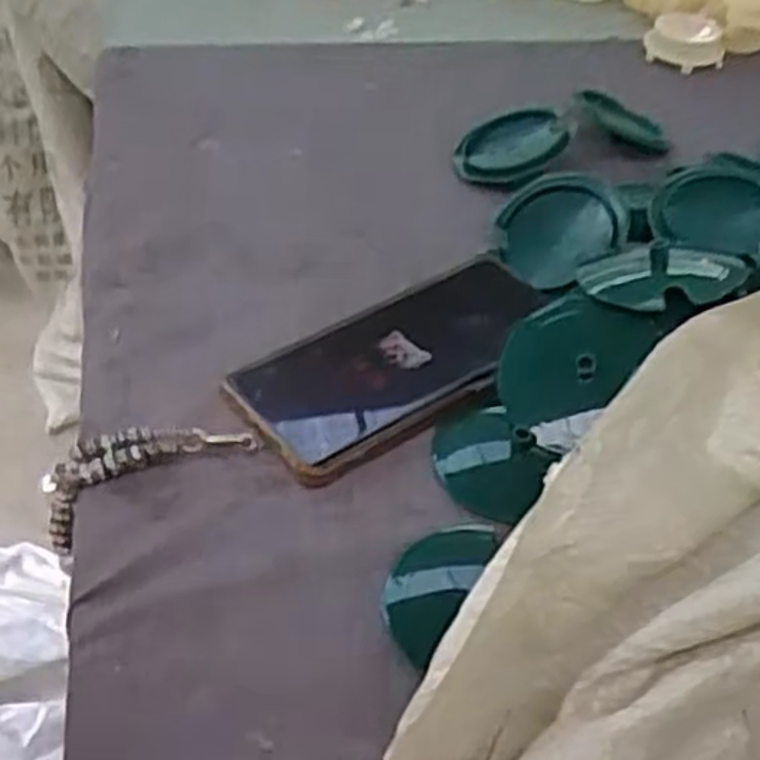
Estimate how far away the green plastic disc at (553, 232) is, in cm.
51.1
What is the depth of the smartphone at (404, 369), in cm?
45.5
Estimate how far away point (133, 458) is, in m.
0.399
